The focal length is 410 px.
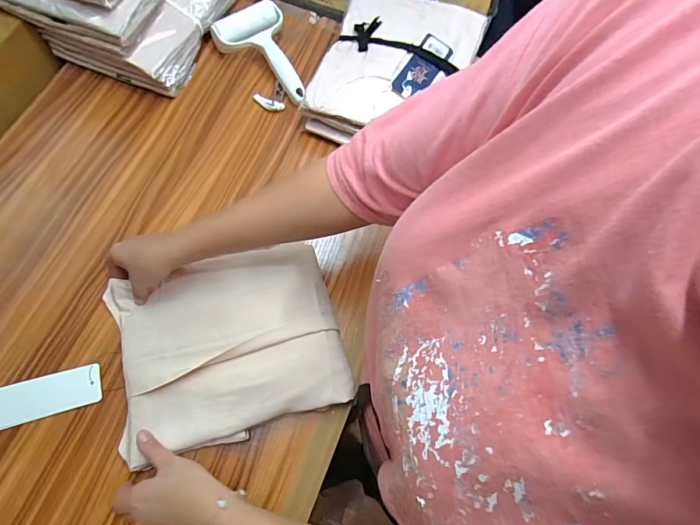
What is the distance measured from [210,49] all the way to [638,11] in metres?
0.640

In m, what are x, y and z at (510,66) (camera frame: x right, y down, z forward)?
(0.094, -0.116, 0.251)

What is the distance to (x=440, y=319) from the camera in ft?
0.835

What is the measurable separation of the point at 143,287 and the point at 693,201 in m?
0.482

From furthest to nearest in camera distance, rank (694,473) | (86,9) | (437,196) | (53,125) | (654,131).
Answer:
1. (53,125)
2. (86,9)
3. (437,196)
4. (654,131)
5. (694,473)

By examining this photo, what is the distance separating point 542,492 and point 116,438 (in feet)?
1.474

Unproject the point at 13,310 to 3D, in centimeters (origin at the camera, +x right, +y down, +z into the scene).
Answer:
(-42.7, 6.1, 48.0)

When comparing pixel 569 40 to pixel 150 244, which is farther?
pixel 150 244

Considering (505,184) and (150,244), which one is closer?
(505,184)

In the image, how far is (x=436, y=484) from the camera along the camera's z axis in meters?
0.216

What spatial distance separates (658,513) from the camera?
0.145m

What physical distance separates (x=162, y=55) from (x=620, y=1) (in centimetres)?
57.6

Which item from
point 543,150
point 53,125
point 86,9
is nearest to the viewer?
point 543,150

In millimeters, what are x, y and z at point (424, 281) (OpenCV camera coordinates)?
(46, 12, 264)

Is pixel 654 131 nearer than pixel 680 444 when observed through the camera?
No

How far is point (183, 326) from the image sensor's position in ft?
1.522

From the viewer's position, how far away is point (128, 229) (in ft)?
1.729

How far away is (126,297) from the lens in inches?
19.15

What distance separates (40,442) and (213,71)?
57.6 cm

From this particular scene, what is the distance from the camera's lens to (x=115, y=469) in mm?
429

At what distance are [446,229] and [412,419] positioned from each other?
115mm

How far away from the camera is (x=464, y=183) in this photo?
24.8 cm

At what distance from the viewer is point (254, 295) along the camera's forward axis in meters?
0.479
